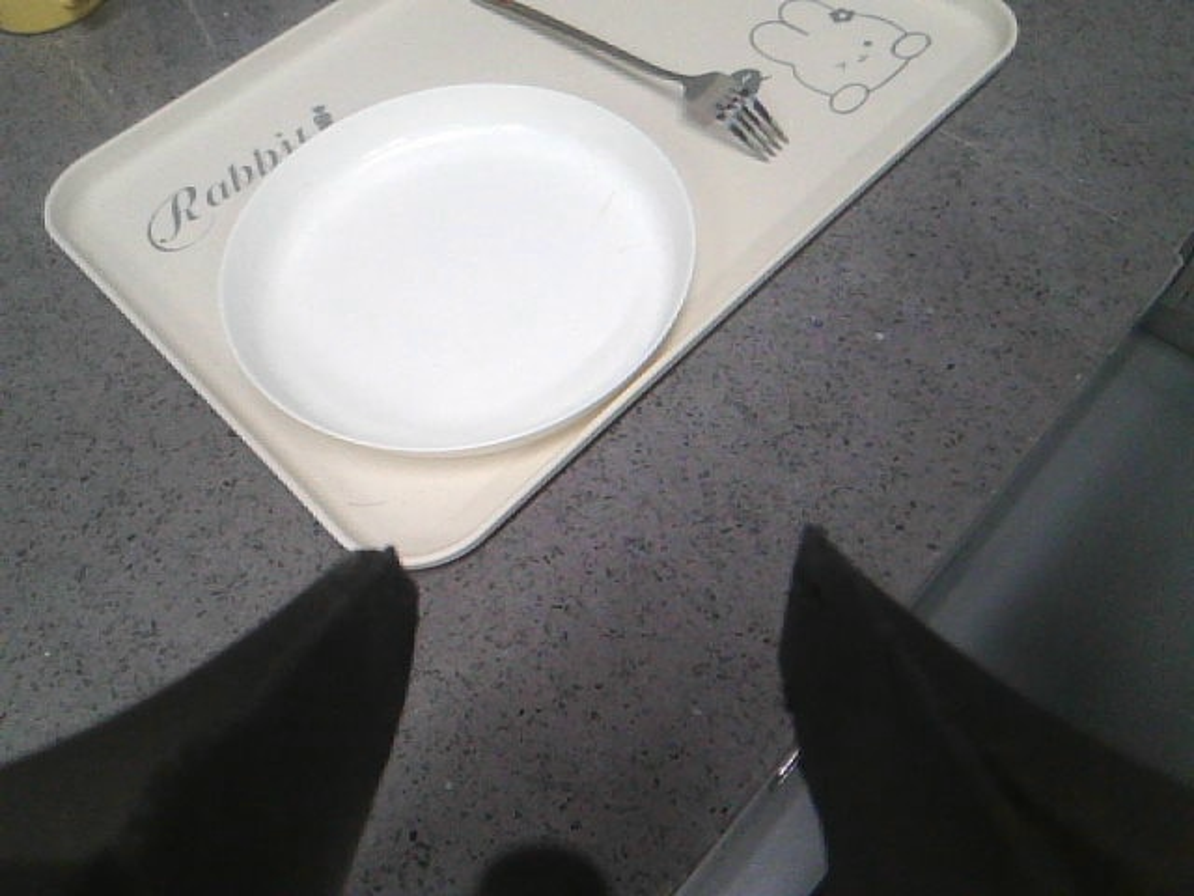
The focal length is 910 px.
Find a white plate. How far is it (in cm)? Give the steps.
Position in the image: (461, 266)
Edge pixels: (233, 344), (686, 193)
Size in the image = √((686 - 233)² + (344 - 193)²) = 478 px
Real size ≈ 18.2 cm
Distance from the camera = focal length · real size / size in the image = 910 · 18.2 / 478 = 34.6 cm
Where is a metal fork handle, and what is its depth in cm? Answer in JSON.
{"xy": [661, 73], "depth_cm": 42.1}
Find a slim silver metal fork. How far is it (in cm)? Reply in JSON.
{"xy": [722, 101], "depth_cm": 40.0}
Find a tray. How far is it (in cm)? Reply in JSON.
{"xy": [142, 213], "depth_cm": 40.4}
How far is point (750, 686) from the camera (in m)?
0.280
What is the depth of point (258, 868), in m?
0.080
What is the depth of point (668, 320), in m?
0.334
